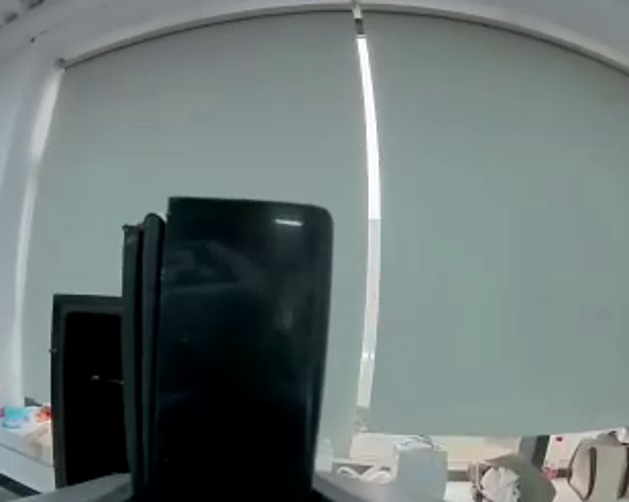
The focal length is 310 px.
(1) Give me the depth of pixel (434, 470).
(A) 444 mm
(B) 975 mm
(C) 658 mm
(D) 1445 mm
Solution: (B) 975 mm
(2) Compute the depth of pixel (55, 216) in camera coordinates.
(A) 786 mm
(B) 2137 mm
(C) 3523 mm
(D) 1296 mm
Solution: (D) 1296 mm
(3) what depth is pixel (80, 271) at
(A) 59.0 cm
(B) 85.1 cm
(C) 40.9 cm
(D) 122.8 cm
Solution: (D) 122.8 cm
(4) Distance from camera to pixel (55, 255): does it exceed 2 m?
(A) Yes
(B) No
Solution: (B) No
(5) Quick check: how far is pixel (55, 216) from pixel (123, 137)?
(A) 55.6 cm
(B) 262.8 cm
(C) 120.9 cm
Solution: (A) 55.6 cm
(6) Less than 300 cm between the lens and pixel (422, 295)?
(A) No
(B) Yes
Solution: (B) Yes
